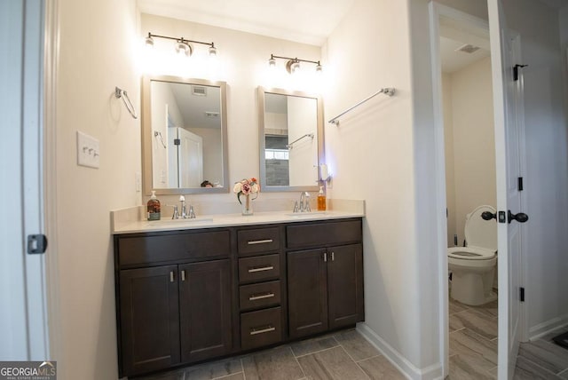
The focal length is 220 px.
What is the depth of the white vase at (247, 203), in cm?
190.8
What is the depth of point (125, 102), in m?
1.403
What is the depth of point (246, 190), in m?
1.888
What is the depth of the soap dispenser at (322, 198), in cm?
212.7
